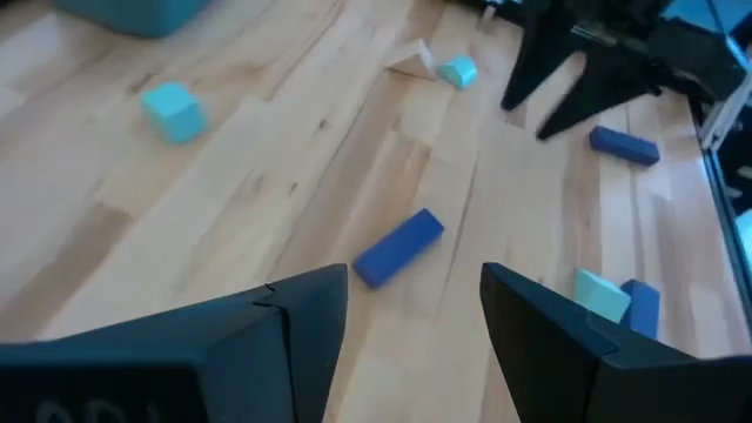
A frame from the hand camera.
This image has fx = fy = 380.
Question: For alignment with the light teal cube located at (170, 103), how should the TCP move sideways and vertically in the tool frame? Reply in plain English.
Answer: The offset is 16.9 cm to the left and 3.7 cm up.

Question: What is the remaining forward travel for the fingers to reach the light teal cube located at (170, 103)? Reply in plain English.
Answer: The light teal cube located at (170, 103): 20.1 cm.

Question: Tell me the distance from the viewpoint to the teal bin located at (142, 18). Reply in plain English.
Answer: Roughly 33.3 cm from the viewpoint.

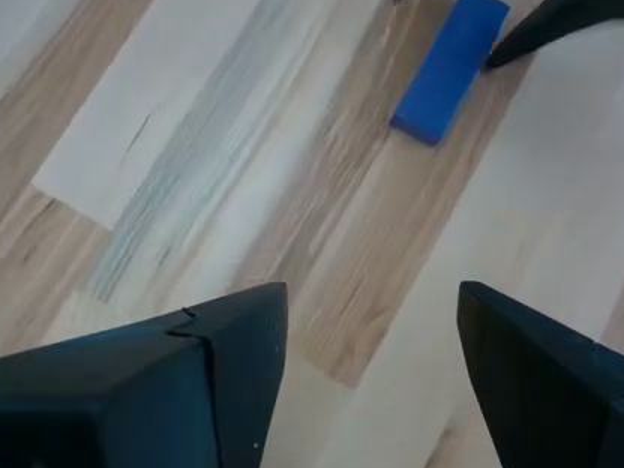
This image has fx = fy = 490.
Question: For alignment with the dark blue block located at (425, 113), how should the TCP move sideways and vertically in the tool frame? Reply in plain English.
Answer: The offset is 3.4 cm to the right and 2.5 cm up.

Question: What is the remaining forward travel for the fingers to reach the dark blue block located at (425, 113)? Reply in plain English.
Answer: The dark blue block located at (425, 113): 13.4 cm.

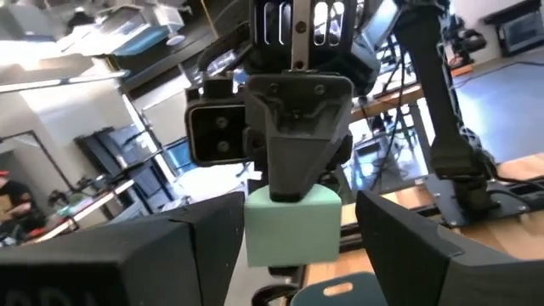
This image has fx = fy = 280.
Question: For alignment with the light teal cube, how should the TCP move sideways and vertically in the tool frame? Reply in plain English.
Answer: The offset is 0.4 cm to the left and 0.6 cm down.

